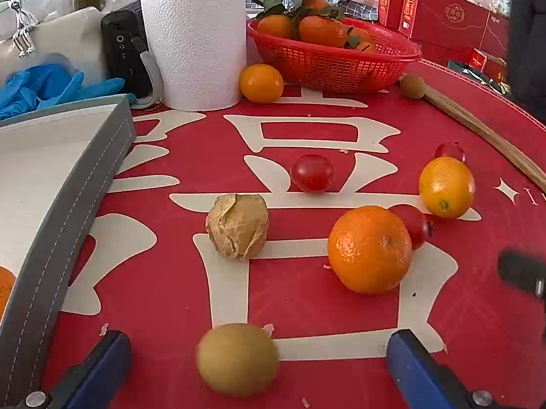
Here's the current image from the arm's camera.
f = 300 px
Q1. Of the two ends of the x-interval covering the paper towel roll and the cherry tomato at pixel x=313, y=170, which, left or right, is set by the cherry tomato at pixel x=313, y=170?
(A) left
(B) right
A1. (B)

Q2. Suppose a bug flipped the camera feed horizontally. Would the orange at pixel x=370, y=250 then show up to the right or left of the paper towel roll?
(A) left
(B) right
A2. (A)

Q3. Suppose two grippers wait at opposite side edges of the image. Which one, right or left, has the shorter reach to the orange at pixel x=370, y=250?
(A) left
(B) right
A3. (B)

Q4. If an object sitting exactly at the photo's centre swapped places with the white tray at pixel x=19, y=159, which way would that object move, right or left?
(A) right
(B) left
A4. (B)

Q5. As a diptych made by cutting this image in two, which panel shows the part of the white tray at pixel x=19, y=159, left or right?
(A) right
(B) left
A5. (B)

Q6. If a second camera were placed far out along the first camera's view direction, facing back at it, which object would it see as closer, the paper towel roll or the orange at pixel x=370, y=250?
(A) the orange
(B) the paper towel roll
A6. (B)

